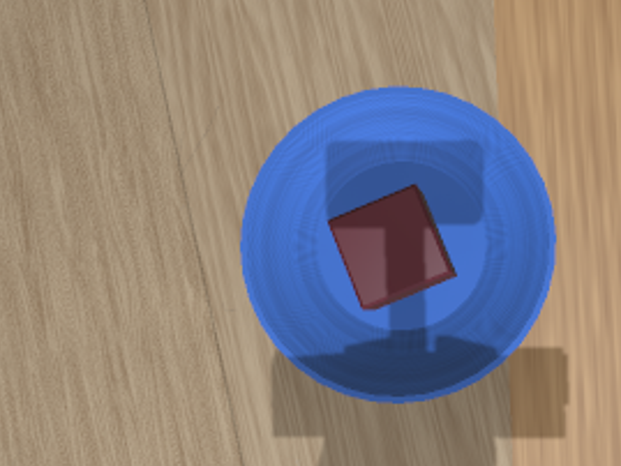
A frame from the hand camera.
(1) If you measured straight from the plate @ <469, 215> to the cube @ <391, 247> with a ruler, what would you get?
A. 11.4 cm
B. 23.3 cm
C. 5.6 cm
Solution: C. 5.6 cm
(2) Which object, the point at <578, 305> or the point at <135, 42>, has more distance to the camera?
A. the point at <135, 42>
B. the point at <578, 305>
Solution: A. the point at <135, 42>
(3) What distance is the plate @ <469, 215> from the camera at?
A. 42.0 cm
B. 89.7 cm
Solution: A. 42.0 cm
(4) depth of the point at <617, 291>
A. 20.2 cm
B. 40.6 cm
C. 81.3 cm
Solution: B. 40.6 cm
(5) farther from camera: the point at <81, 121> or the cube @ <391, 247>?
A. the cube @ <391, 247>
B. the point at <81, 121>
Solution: B. the point at <81, 121>
